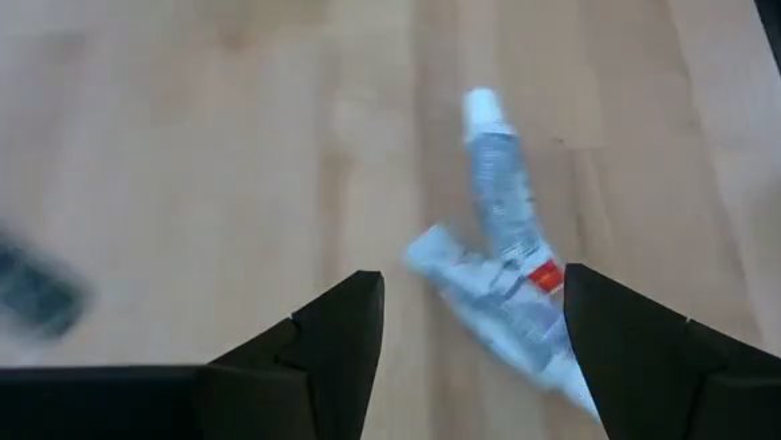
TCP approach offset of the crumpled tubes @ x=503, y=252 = 7.0 cm
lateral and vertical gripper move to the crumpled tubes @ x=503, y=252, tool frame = right 2.0 cm, down 2.7 cm
